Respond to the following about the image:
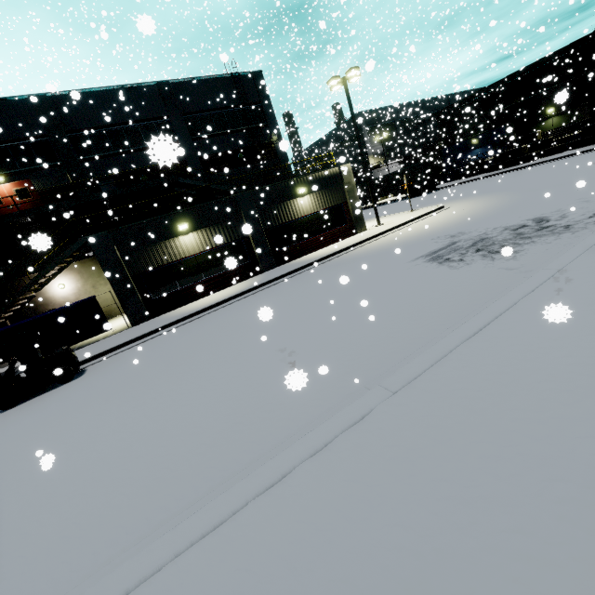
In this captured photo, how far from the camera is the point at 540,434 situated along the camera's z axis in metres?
3.04

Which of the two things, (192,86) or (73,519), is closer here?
(73,519)

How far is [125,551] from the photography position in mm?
3488

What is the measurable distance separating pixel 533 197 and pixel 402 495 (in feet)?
60.2

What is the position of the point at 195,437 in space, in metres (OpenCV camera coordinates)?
(-1.81, 2.49, 5.29)

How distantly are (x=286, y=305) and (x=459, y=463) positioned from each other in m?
8.62

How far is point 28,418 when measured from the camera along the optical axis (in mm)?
8742

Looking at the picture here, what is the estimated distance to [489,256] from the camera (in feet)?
30.5

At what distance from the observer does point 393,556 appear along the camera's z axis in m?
2.45

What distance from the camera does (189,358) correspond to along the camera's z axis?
9234mm

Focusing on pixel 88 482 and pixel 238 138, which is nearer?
pixel 88 482

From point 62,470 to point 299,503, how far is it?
17.2 ft

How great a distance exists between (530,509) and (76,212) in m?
26.2

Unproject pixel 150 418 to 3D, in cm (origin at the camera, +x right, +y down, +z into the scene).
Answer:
(-319, 263, 644)

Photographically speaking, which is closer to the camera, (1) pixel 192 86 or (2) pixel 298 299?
(2) pixel 298 299

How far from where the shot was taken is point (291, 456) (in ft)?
12.4

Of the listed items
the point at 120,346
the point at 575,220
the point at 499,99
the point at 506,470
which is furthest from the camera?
the point at 499,99

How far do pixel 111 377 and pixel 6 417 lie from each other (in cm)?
326

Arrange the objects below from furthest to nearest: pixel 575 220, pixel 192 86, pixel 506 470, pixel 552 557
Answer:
pixel 192 86
pixel 575 220
pixel 506 470
pixel 552 557

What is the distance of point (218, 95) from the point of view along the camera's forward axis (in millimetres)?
24375

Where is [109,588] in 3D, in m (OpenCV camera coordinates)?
(-1.85, 2.86, 2.93)

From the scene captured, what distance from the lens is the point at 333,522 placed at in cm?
287

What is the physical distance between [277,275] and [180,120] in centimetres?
1649
